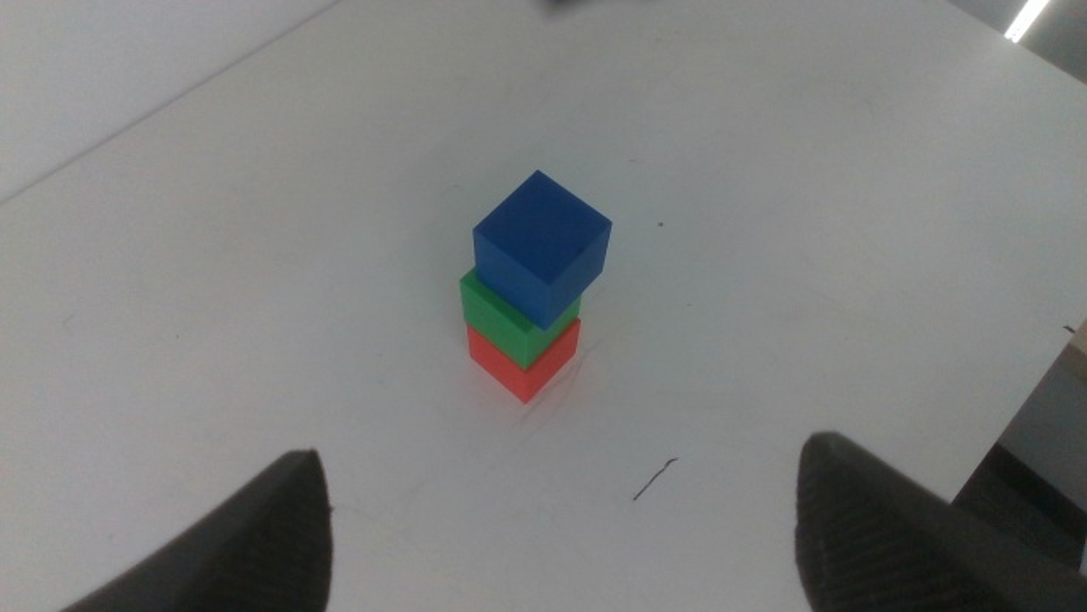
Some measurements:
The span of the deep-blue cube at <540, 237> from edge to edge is 0.064m.
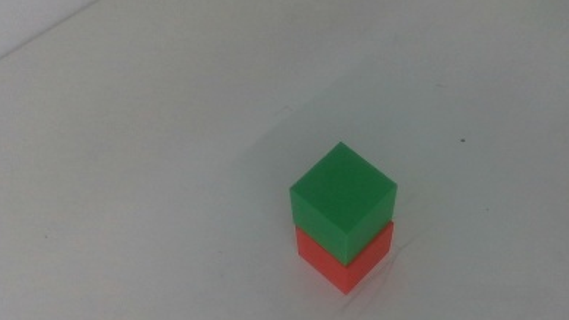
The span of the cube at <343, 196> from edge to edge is 0.063m.
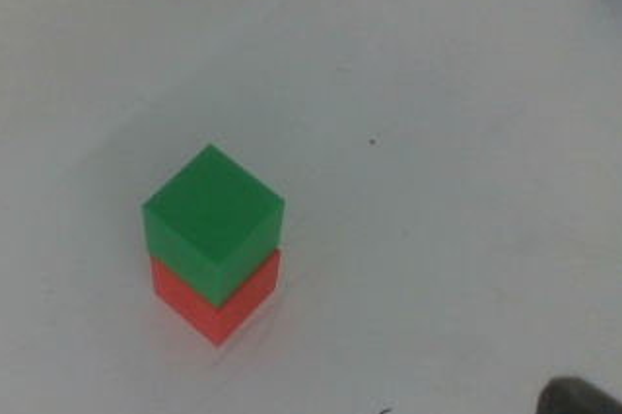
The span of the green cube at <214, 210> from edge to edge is 0.065m.
